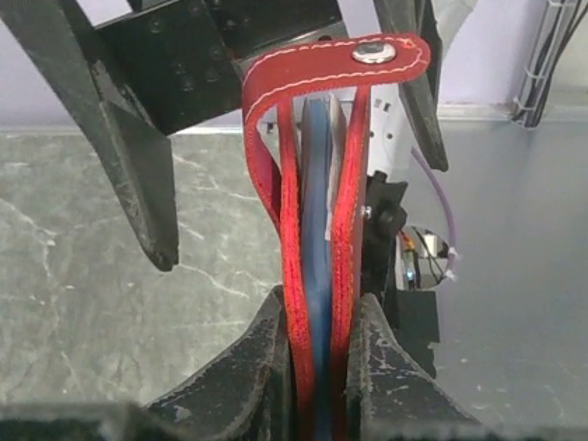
Is the point at x=164, y=385 or the point at x=196, y=258 the nearer one? Use a full sentence.
Answer: In this photo, of the point at x=164, y=385 and the point at x=196, y=258, the one closer to the camera is the point at x=164, y=385.
Which of the point at x=518, y=94 or the point at x=74, y=322 is the shorter distance from the camera? Use a full sentence.
Answer: For the point at x=518, y=94 versus the point at x=74, y=322, closer to the camera is the point at x=74, y=322.
Relative to the camera, is the point at x=557, y=38 nearer than the point at x=186, y=115?
Answer: No
camera to the point at x=567, y=146 distance pls
Measure in centimetres. Use a full sentence.
Answer: Seen from the camera, the point at x=567, y=146 lies at a depth of 82.5 cm.
